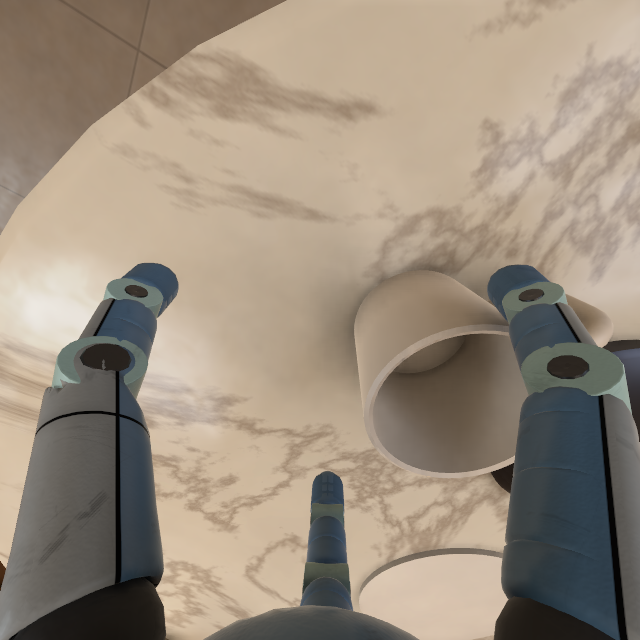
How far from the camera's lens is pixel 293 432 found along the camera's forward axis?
261 millimetres

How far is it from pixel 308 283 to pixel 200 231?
0.079 metres

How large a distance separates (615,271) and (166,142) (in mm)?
296

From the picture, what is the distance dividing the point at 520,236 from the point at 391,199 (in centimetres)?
8.7

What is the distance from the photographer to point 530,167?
16.5 cm

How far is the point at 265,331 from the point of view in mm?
217

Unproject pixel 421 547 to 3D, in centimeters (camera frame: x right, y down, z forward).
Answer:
(12.0, 26.8, 33.4)

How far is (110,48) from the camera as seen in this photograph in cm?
75.1

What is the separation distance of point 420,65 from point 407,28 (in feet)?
0.055

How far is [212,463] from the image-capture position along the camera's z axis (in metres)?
0.283

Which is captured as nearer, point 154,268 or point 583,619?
point 583,619

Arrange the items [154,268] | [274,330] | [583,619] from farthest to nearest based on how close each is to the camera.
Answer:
[274,330]
[154,268]
[583,619]

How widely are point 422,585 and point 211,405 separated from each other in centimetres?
35.1

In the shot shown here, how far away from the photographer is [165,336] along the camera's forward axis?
8.74 inches

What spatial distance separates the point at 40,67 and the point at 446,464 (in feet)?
4.229

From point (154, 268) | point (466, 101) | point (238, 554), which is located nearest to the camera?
point (154, 268)

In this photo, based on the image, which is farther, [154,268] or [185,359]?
[185,359]

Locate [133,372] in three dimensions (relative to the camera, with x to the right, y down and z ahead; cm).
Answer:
(-4.5, 1.3, 6.8)

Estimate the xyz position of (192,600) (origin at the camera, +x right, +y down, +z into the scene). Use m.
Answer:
(-0.185, 0.407, 0.411)

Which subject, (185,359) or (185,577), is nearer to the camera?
(185,359)

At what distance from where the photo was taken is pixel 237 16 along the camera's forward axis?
0.716 m

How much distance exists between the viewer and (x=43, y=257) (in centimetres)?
19.8

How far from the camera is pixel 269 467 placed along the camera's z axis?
28.3 centimetres
